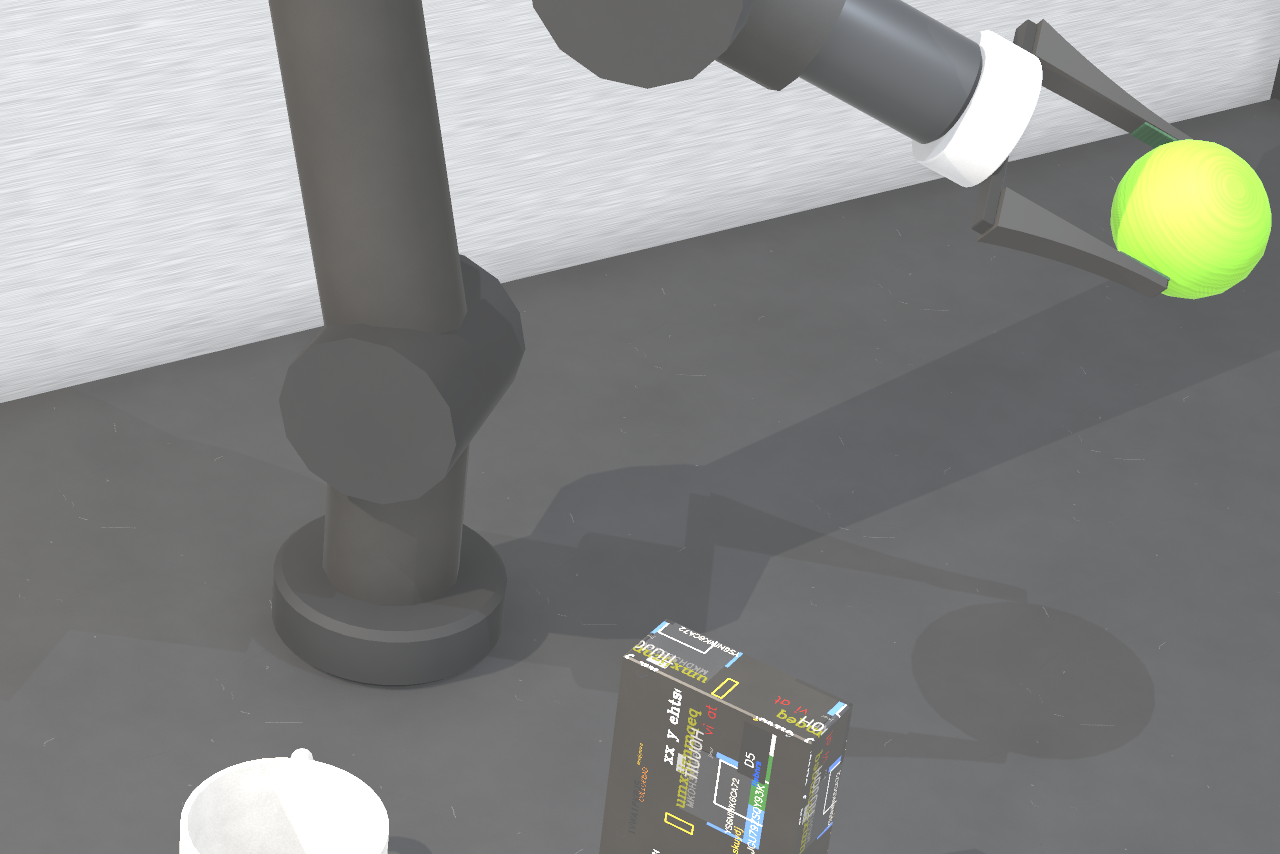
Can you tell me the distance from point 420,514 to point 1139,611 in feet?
1.365

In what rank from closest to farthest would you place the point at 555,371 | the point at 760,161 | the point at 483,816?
the point at 483,816, the point at 555,371, the point at 760,161

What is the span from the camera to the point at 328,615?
5.110 feet

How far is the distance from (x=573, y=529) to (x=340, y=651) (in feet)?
0.639

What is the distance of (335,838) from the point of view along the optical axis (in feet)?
4.569

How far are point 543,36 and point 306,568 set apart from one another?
418 millimetres

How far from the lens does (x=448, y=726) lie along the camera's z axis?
1.548m

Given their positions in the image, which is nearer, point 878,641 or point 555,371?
point 878,641

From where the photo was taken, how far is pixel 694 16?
1245mm

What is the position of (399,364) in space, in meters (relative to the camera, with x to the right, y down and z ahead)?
(-0.115, -0.030, 1.472)

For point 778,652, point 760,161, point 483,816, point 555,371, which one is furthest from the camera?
point 760,161

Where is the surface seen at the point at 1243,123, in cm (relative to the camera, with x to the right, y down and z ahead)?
(43.4, -21.8, 222.4)

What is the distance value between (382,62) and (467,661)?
0.329 meters

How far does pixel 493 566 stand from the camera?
1.608m

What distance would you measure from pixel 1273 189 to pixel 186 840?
42.82 inches

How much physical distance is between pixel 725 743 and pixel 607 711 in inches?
9.92

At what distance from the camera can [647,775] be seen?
1.359m

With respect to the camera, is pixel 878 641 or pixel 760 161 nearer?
pixel 878 641

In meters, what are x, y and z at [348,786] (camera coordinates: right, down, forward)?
(-0.129, 0.160, 1.373)

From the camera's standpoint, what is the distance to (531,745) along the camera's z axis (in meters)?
1.542

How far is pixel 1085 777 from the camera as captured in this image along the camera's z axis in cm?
156.5

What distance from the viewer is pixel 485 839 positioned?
1.478 m
